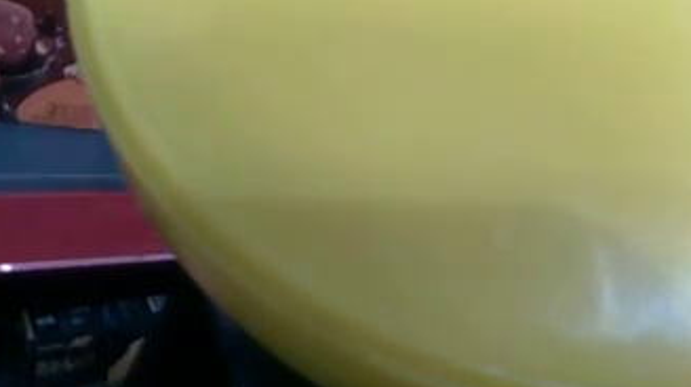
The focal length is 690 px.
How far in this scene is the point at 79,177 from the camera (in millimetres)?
357

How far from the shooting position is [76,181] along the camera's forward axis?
355 mm

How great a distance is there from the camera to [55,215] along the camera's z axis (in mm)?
348

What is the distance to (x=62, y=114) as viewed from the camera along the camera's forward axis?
1.219ft

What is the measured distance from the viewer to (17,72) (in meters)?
0.347
